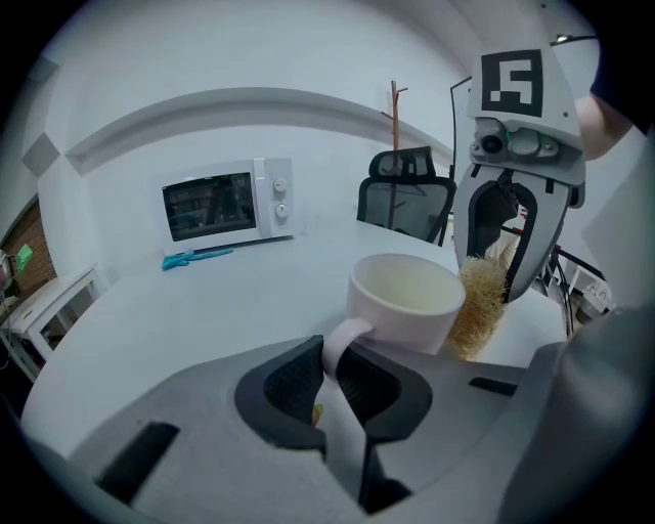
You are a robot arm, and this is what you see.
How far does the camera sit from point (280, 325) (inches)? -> 7.1 in
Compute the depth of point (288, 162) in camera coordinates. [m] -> 0.401 m
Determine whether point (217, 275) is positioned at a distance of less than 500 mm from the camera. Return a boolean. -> True
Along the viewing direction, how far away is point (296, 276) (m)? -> 0.290 m
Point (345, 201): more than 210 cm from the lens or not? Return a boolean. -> False
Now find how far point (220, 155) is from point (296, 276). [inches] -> 33.8 in
